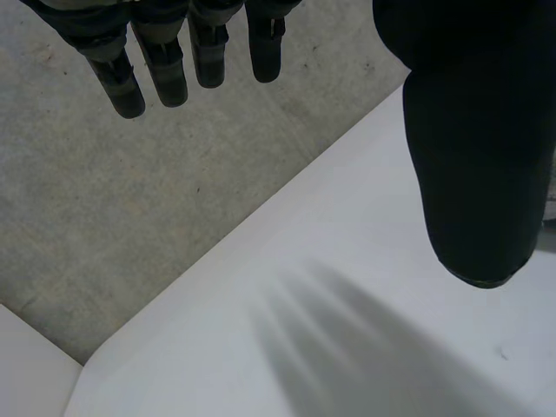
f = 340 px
**Judging by depth only, is the surface at (471, 361) nearer to the viewer than the surface at (106, 371)?
[1] No
[2] Yes**
2

